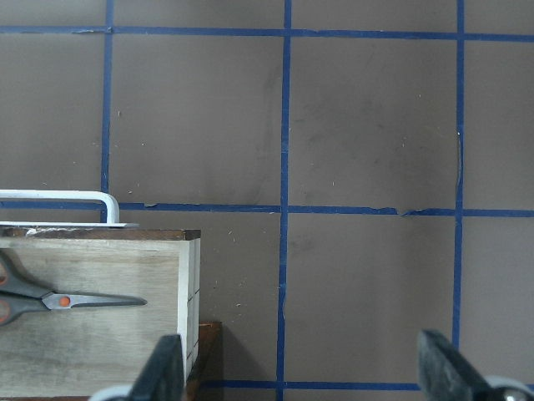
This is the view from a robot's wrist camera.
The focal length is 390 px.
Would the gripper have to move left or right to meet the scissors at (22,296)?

Left.

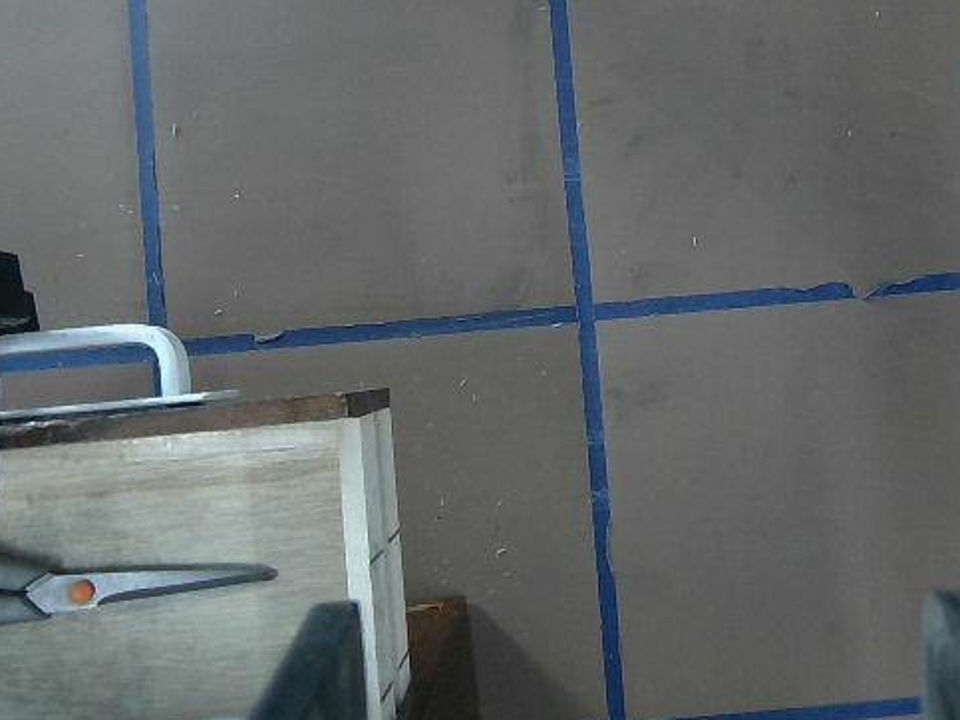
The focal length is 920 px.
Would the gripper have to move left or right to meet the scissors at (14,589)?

Left.

